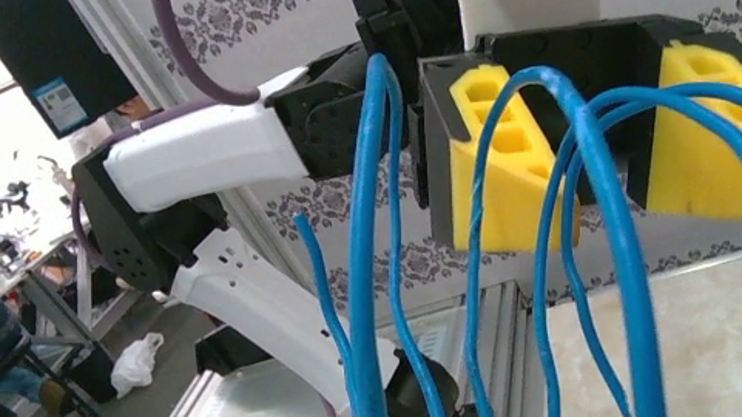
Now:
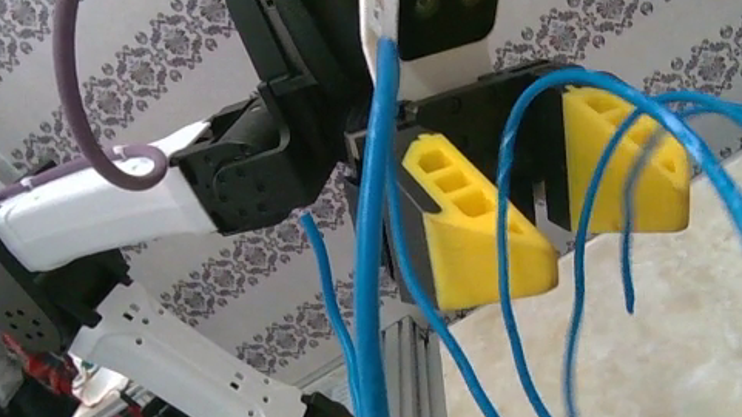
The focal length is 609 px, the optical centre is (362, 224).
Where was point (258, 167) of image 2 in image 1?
moved
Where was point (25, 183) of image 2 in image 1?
moved
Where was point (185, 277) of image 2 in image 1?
[296, 190]
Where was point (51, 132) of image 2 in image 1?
[193, 14]
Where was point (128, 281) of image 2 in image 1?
moved
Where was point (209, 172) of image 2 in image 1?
moved
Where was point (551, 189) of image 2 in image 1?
moved
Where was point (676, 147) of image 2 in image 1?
moved
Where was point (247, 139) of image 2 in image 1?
moved
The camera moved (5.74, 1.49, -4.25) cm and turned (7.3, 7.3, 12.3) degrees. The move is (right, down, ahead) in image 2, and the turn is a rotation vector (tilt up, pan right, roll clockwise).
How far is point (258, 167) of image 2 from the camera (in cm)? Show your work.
Match in image 1: it moved, so can't triangulate
Depth by eye ≈ 32.2 cm
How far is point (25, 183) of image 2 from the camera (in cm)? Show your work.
Match in image 1: it moved, so can't triangulate
Depth by eye ≈ 43.8 cm
